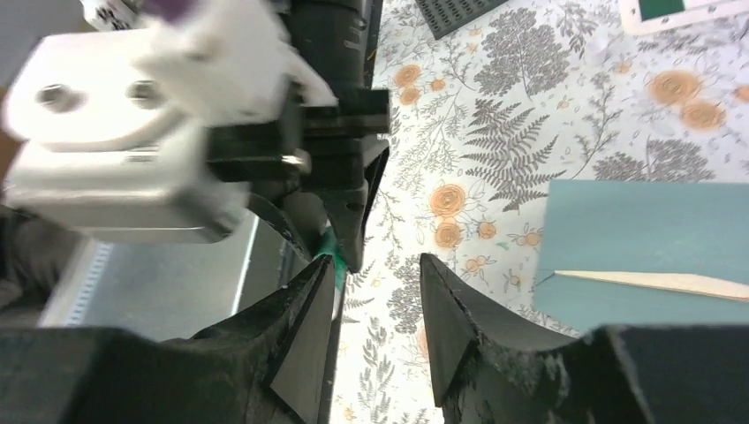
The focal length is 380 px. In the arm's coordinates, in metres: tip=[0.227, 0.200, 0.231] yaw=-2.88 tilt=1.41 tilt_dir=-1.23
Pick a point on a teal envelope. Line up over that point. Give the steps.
Teal envelope: pixel (635, 227)
Where the gripper would land: (376, 263)
Error right in the picture ≈ 0.134 m
Error up in the picture ≈ 0.092 m
Picture right, in the arm's axes = (cos(yaw), sin(yaw)) = (cos(-2.88), sin(-2.88)) = (-0.966, -0.259)
Picture up, in the arm's axes = (-sin(yaw), cos(yaw)) = (0.259, -0.966)
Move = error right × picture right + error up × picture up = 0.134 × (-0.966, -0.259) + 0.092 × (0.259, -0.966) = (-0.106, -0.124) m
Target = tip + move = (0.227, 0.200) + (-0.106, -0.124) = (0.121, 0.076) m
Length of the move = √((-0.106)² + (-0.124)²) = 0.163 m
Lined up before moving (within 0.02 m)? 0.163 ≥ 0.02, so no
